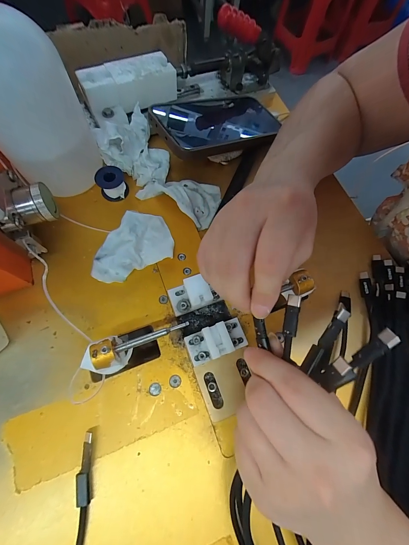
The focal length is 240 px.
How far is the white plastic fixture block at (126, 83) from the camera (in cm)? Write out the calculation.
Edge pixels: (83, 95), (176, 71)
Real size ≈ 11.0 cm
Apparent size = √((176 - 83)² + (95 - 71)²) = 96 px
Depth = focal length × real size / apparent size = 240 × 11.0 / 96 = 27.5 cm
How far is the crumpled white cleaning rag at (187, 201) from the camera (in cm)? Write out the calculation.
Edge pixels: (138, 190), (208, 227)
Real size ≈ 8.7 cm
Apparent size = √((208 - 138)² + (227 - 190)²) = 79 px
Depth = focal length × real size / apparent size = 240 × 8.7 / 79 = 26.4 cm
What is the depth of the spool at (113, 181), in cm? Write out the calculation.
Edge pixels: (111, 165), (111, 201)
Real size ≈ 3.9 cm
Apparent size = 201 - 165 = 36 px
Depth = focal length × real size / apparent size = 240 × 3.9 / 36 = 26.0 cm
